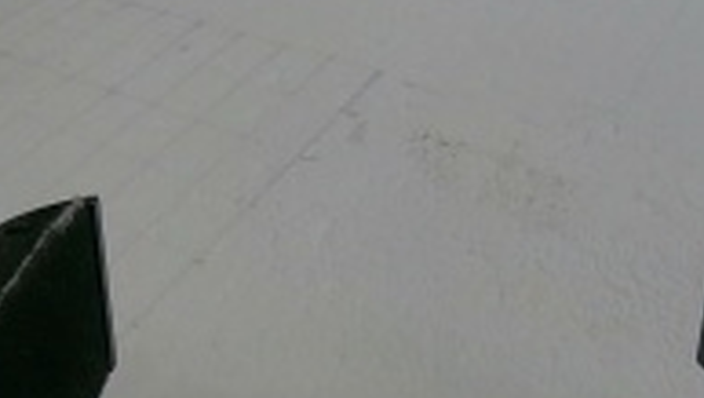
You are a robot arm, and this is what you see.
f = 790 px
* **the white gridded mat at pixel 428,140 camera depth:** 23.3 centimeters.
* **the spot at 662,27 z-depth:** 26.7 centimeters.
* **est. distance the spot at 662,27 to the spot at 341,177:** 12.5 centimeters.
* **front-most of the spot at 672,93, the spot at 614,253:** The spot at 614,253.
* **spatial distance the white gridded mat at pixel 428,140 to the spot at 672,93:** 7.5 centimeters.
